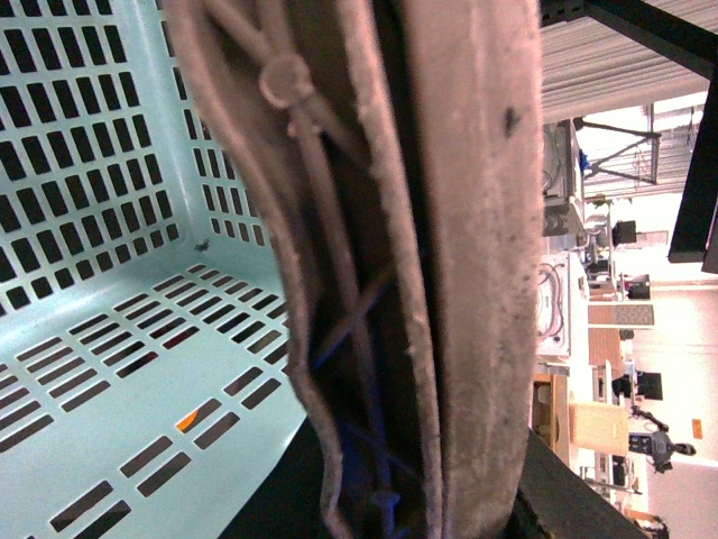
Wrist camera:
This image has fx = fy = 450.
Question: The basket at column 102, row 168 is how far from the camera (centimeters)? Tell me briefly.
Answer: Around 30 cm.

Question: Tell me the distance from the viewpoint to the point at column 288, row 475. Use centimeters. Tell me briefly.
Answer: Looks like 8 cm.

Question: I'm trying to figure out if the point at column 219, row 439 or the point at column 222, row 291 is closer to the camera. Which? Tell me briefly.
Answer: Looks like the point at column 219, row 439.

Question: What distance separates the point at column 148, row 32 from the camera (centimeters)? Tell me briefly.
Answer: That's 29 cm.

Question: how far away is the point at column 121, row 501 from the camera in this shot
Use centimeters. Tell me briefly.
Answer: It's roughly 20 cm from the lens.

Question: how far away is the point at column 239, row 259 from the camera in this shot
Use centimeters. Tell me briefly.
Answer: Roughly 34 cm from the viewpoint.

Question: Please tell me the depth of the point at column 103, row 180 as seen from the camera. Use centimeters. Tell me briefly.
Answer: Looks like 30 cm.

